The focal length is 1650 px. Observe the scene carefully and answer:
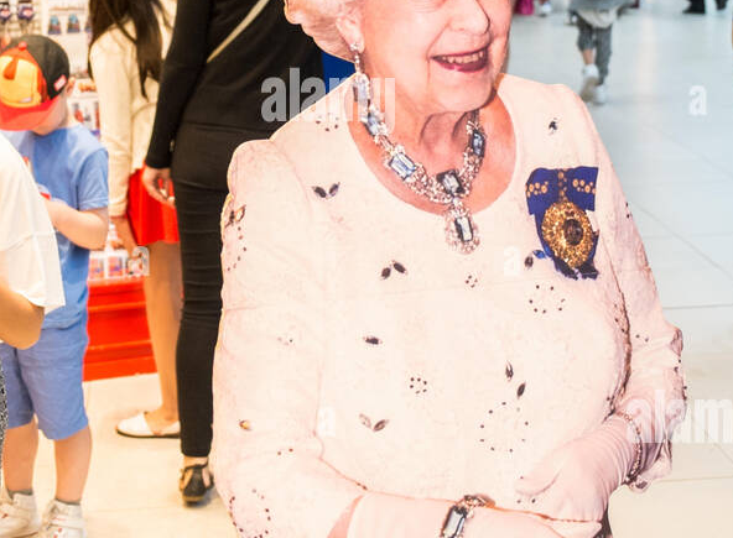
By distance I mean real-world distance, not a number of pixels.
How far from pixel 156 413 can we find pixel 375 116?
3361 mm

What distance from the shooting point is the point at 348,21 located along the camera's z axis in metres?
1.91

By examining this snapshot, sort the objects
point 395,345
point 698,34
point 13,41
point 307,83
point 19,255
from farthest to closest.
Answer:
point 698,34 → point 13,41 → point 307,83 → point 19,255 → point 395,345

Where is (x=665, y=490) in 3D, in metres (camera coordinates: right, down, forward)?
(0.81, 0.60, 4.56)

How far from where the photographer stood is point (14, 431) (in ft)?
13.4

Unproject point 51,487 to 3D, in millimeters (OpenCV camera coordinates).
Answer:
(-888, 616, 4680)

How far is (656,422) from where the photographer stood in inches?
78.3

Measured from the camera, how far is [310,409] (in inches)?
73.9

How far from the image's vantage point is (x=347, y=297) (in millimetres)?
1873

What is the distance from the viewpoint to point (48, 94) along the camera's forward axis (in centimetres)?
411

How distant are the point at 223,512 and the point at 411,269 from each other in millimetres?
2719

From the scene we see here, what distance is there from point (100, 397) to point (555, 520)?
149 inches

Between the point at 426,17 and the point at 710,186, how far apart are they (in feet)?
21.8

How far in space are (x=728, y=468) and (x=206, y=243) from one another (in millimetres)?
1657

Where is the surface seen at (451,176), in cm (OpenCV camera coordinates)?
(10, -11, 191)

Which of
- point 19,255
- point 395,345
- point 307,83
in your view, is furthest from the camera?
point 307,83

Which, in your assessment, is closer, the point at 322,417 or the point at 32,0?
the point at 322,417

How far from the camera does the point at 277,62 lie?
4.00m

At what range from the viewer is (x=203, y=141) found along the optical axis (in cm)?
403

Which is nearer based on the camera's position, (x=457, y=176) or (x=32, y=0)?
(x=457, y=176)

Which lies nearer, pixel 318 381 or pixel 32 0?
pixel 318 381

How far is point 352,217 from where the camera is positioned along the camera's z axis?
1883 millimetres

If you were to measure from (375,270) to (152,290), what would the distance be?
3.18 meters
